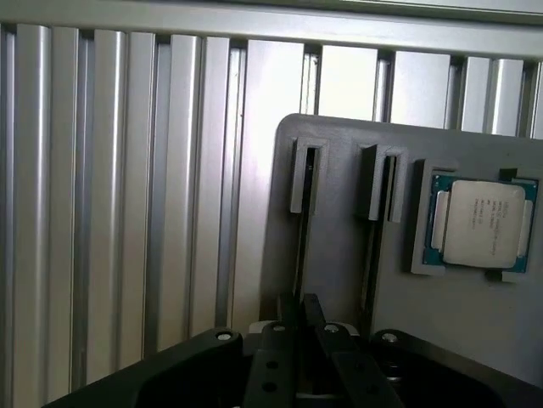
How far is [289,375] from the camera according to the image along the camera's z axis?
0.081 metres

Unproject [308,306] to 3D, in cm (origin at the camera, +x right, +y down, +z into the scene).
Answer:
(1.5, 4.0, 13.7)

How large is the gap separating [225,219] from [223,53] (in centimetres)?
8.8

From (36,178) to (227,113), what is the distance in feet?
0.359

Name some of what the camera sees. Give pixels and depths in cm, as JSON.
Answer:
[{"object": "edge-on ram", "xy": [300, 238], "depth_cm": 17.0}]

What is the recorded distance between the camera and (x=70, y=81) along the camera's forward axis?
176 millimetres

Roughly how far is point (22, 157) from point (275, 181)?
0.449 feet

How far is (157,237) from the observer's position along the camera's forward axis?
18.3 cm

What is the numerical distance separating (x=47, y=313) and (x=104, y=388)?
137mm

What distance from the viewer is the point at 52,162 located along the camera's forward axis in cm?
17.9

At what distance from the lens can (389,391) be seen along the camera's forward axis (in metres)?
0.072

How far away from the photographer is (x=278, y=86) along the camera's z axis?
177 mm

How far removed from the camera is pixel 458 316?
176mm

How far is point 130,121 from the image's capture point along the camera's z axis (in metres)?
0.178

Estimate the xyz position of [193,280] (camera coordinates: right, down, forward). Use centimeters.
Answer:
(-4.3, 4.0, 18.3)
